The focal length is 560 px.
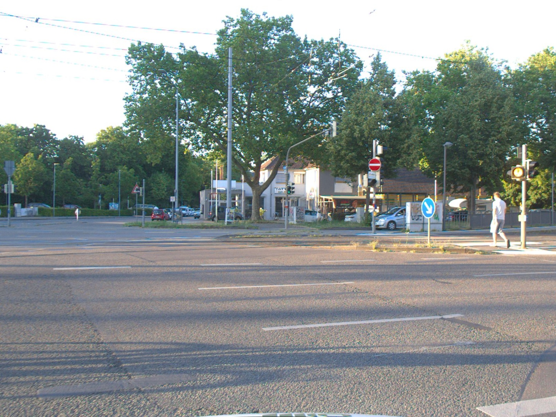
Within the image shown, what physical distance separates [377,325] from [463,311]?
1.51m

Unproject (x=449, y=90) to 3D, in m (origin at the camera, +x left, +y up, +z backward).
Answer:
(-15.37, 10.10, -50.18)

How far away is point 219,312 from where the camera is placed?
6.76 m

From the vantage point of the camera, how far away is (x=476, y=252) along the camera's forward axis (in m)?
14.6

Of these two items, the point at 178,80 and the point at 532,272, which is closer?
the point at 532,272

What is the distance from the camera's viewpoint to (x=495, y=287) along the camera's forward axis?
9004 mm

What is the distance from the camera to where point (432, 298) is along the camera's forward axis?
806 cm

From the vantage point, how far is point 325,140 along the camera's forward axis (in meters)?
46.8

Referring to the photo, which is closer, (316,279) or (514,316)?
(514,316)

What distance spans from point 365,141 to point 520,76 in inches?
879

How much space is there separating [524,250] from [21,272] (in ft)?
41.3

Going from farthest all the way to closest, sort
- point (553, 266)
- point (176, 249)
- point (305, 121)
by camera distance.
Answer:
1. point (305, 121)
2. point (176, 249)
3. point (553, 266)

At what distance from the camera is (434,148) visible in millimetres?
46890

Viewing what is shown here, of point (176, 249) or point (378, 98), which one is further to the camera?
point (378, 98)

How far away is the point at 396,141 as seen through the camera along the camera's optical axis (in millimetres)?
41076

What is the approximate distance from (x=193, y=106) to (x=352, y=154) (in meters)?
12.4

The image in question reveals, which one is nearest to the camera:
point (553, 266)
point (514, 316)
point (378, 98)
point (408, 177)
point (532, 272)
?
point (514, 316)

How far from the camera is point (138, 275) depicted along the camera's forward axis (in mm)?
9502

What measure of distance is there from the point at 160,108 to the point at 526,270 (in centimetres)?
3793

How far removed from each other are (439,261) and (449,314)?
575cm

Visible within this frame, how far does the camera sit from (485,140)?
4424cm

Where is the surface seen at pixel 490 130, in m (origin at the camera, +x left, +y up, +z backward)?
(-16.55, 5.81, -43.66)

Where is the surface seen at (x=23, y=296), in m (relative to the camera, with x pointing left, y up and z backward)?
(3.44, -1.13, -7.58)
